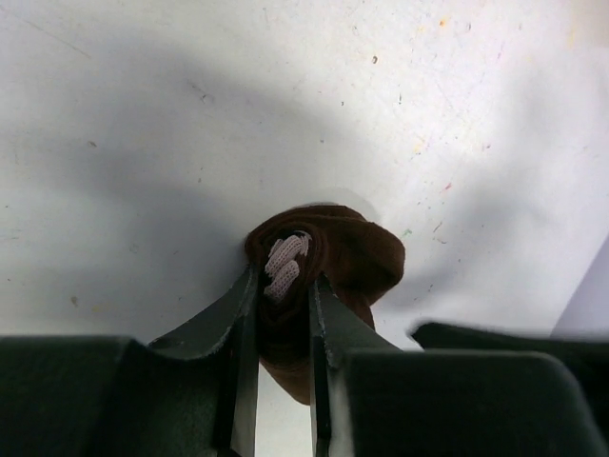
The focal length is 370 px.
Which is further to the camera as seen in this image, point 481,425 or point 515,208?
point 515,208

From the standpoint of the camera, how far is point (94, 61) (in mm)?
97

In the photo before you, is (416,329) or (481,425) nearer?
(481,425)

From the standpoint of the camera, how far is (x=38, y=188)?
0.330 feet

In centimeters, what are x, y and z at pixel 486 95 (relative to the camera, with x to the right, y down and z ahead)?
(10.6, -7.8, 21.2)

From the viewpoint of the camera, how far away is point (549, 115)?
27.2cm

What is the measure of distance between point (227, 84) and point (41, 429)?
0.111 m

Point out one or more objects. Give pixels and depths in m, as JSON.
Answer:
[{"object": "brown sock", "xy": [366, 255], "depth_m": 0.165}]

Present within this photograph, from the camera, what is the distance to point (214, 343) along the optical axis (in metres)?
0.074

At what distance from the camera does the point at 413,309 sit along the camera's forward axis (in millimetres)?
265

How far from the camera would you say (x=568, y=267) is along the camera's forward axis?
19.20 inches

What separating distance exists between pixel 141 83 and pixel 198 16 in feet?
0.084

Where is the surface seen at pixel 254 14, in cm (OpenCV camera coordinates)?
(-1.5, -6.8, 11.7)

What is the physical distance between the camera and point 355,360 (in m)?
0.033

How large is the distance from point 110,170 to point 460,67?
171 millimetres

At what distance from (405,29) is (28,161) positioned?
5.76 inches

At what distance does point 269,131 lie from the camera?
5.40 inches

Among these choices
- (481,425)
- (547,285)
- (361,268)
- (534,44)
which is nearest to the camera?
(481,425)
